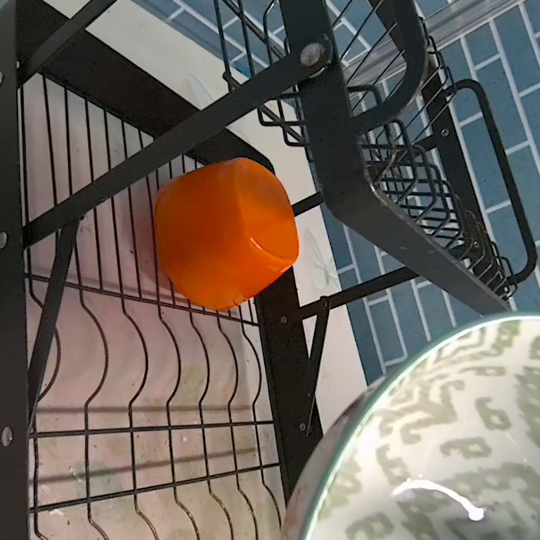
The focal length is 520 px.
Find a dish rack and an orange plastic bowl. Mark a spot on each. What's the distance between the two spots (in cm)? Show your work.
Dish rack: at (107, 371), depth ~ 37.4 cm
Orange plastic bowl: at (227, 228), depth ~ 40.2 cm
Difference in the image plane ~ 12.7 cm
Depth difference = 40.2 - 37.4 = 2.8 cm
Total distance = sqrt(difference in the image plane**2 + depth difference**2) = sqrt(12.7**2 + 2.8**2) = 13.0 cm
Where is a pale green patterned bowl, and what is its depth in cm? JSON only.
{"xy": [513, 530], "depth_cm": 13.8}
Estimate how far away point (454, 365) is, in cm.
12.2
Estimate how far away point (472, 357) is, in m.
0.12
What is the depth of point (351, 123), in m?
0.18
